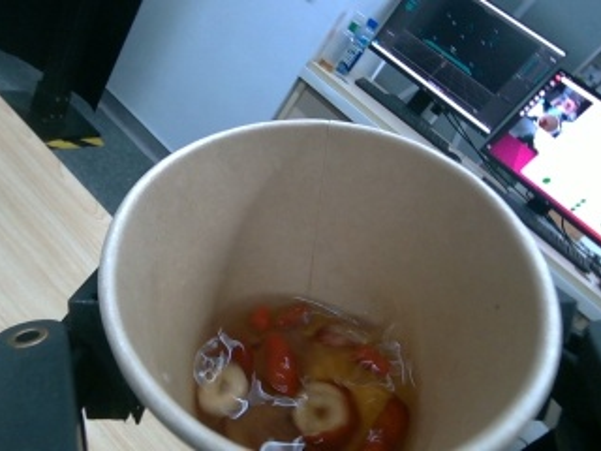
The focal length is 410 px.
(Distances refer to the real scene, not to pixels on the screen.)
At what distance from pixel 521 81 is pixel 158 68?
54.31 inches

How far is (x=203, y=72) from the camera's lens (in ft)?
5.129

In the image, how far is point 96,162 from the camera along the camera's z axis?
1.513m

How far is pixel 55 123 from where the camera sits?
5.001 ft

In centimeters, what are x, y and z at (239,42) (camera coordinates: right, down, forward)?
(-22.4, -66.8, 147.1)

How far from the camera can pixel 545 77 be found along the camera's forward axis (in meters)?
1.463

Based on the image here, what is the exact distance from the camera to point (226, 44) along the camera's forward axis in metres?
1.493

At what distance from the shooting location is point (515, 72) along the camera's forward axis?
59.28 inches

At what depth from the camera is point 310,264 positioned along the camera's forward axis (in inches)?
4.88

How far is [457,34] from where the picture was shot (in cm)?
155.7

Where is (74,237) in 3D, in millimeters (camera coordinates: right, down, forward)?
(-267, 14, 459)

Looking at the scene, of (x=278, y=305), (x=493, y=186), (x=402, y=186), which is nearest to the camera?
(x=402, y=186)

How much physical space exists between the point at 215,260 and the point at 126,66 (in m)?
1.903

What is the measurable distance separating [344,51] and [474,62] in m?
0.499

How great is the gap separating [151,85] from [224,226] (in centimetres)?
180.1

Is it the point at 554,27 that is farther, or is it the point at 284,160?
the point at 554,27
